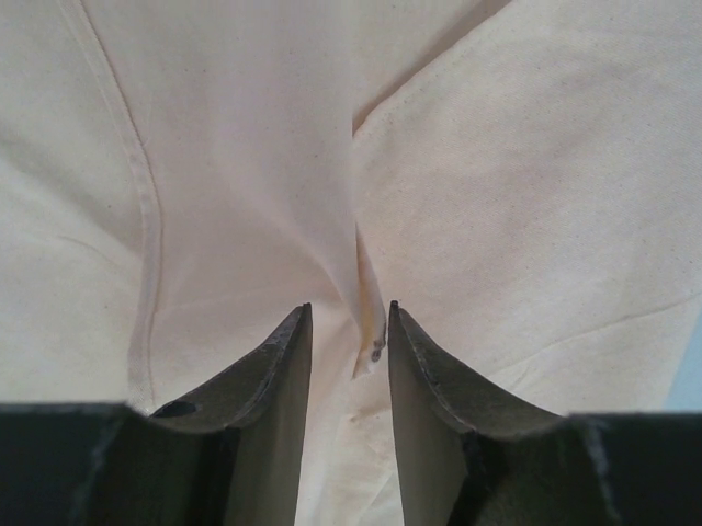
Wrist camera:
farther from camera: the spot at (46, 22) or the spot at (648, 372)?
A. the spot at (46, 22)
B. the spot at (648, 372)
B. the spot at (648, 372)
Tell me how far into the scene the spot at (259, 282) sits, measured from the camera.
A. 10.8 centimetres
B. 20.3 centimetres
B. 20.3 centimetres
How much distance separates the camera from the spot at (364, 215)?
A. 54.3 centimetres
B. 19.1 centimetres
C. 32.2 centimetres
B. 19.1 centimetres
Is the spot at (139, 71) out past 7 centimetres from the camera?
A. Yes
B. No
A. Yes
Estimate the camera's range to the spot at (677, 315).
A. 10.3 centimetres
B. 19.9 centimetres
B. 19.9 centimetres
